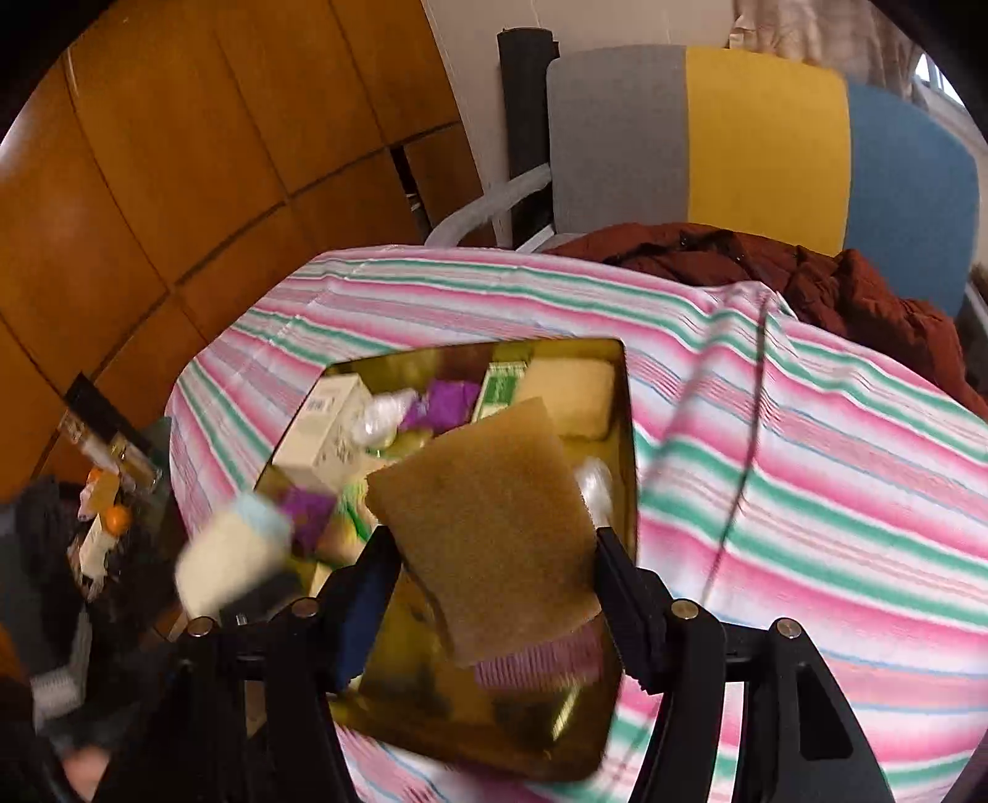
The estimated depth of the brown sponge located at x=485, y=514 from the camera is 0.100m.
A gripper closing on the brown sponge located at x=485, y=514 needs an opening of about 0.052m.
